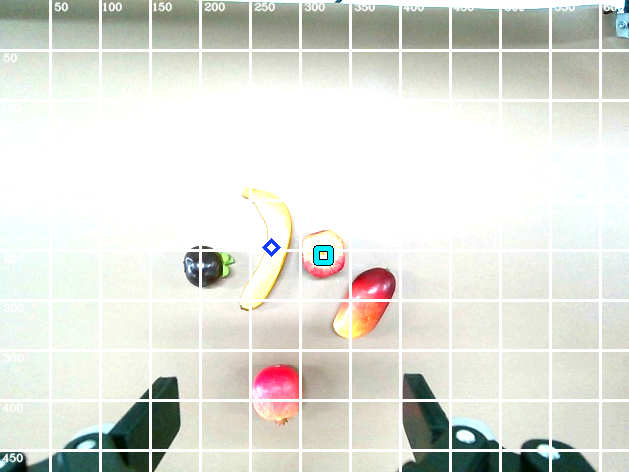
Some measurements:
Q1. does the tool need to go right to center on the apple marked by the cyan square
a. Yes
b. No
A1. a. Yes

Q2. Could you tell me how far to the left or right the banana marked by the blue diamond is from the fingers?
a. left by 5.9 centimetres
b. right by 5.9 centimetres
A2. a. left by 5.9 centimetres

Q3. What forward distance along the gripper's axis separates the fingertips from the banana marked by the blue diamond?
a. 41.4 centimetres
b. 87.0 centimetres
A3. a. 41.4 centimetres

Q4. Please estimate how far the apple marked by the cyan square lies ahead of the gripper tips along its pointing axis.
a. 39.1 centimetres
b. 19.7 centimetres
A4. a. 39.1 centimetres

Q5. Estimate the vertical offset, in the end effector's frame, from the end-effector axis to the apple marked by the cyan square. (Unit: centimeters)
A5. up by 0.7 centimetres

